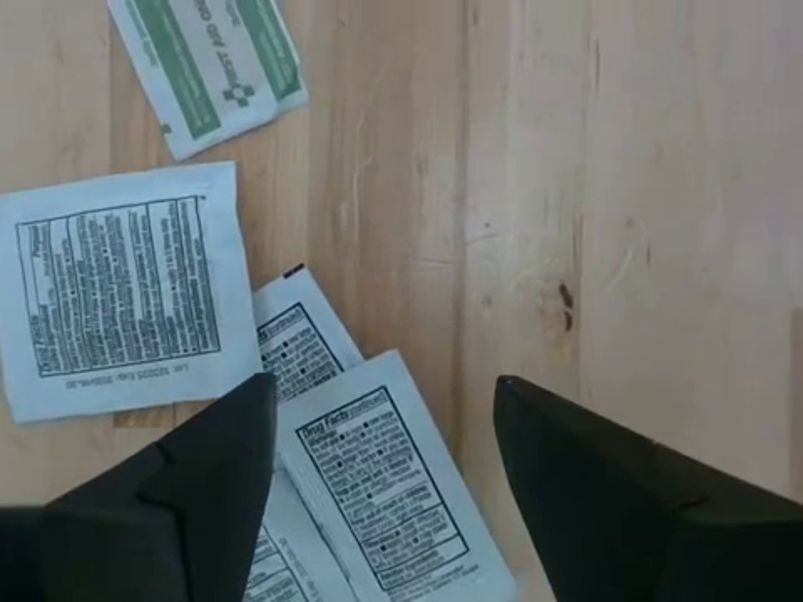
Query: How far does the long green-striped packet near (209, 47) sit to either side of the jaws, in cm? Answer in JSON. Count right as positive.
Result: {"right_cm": -3.7}
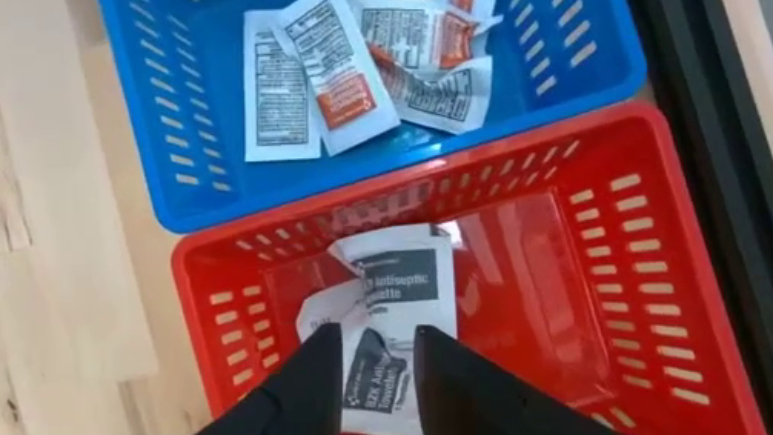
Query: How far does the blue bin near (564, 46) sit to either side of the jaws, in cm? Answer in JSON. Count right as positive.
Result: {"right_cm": 6.9}
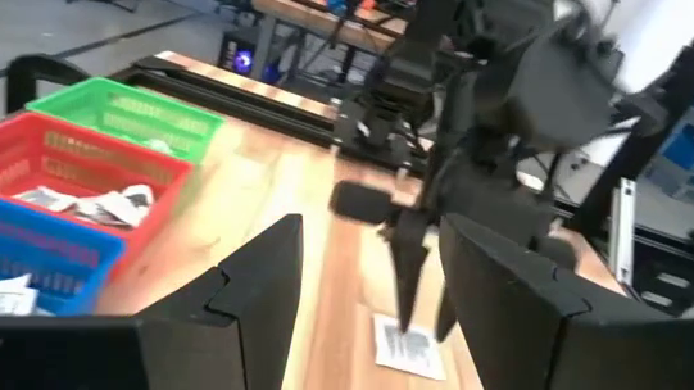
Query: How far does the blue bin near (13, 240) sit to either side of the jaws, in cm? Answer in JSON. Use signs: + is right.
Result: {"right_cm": -22.3}
